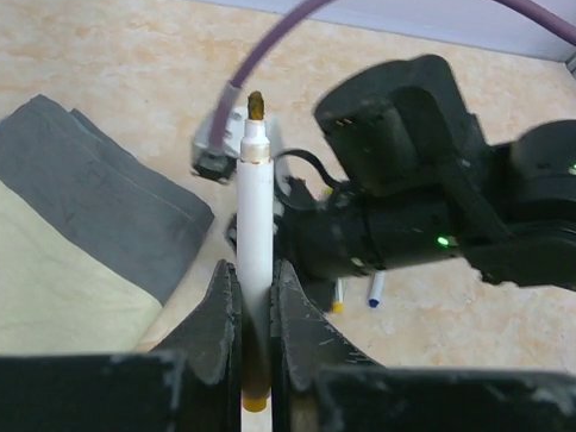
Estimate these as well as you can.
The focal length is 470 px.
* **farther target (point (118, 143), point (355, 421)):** Point (118, 143)
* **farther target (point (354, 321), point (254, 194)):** Point (354, 321)
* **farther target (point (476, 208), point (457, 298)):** Point (457, 298)
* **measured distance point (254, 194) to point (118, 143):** 383 millimetres
